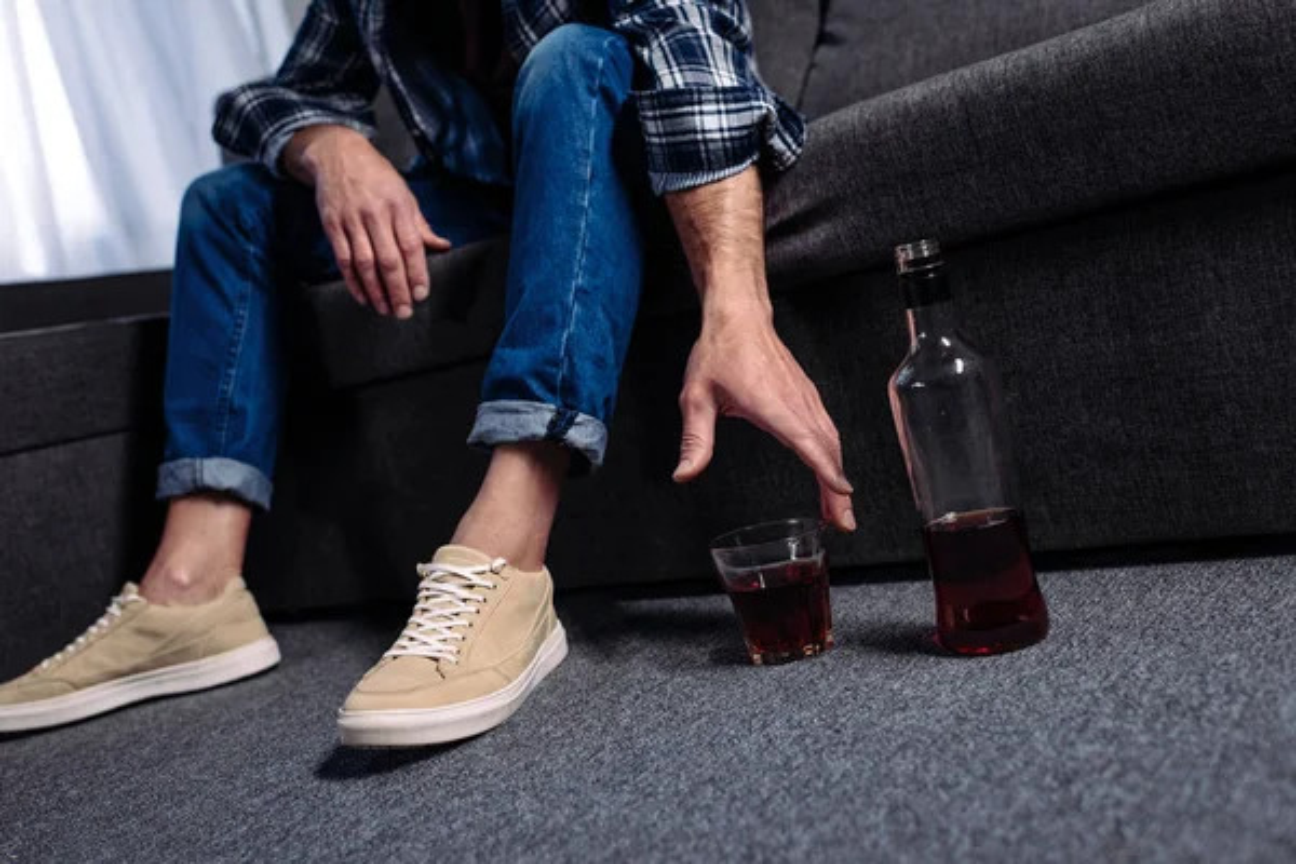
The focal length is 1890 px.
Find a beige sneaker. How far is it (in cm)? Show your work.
Pixel: (459, 655)
Edges: (353, 746), (547, 571)
Span in pixels = √((547 − 353)² + (746 − 571)²) = 261 px
Real span ≈ 18.6 cm
Distance from the camera = focal length × real span / span in pixels = 1890 × 18.6 / 261 = 134.7 cm
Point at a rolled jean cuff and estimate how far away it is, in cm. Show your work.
Pixel: (541, 428)
Edges: (478, 417), (605, 441)
Span in pixels = √((605 − 478)² + (441 − 417)²) = 129 px
Real span ≈ 9.6 cm
Distance from the camera = focal length × real span / span in pixels = 1890 × 9.6 / 129 = 140.7 cm
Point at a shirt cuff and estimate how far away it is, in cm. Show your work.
Pixel: (716, 135)
Edges: (644, 139), (804, 128)
Span in pixels = √((804 − 644)² + (139 − 128)²) = 160 px
Real span ≈ 12.2 cm
Distance from the camera = focal length × real span / span in pixels = 1890 × 12.2 / 160 = 144.1 cm
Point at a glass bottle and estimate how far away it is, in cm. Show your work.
Pixel: (962, 469)
Edges: (914, 245), (996, 651)
Span in pixels = √((996 − 914)² + (651 − 245)²) = 414 px
Real span ≈ 28.3 cm
Distance from the camera = focal length × real span / span in pixels = 1890 × 28.3 / 414 = 129.2 cm
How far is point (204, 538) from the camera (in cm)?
168.3
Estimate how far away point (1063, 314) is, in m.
1.424
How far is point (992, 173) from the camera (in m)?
1.405
